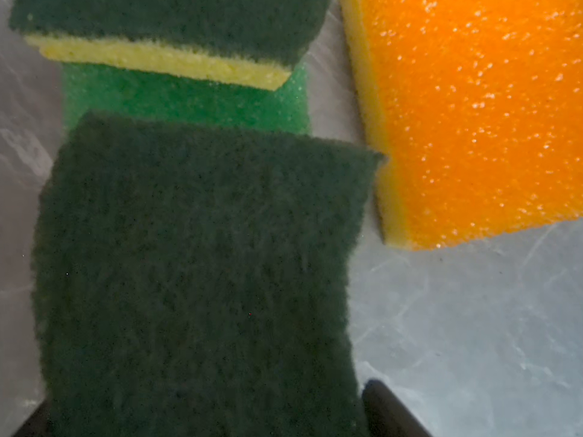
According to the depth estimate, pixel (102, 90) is 9.9 cm from the camera.
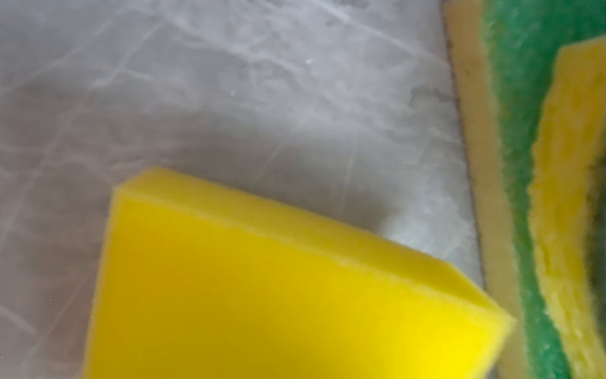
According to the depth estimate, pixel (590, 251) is 7.4 cm from the camera.
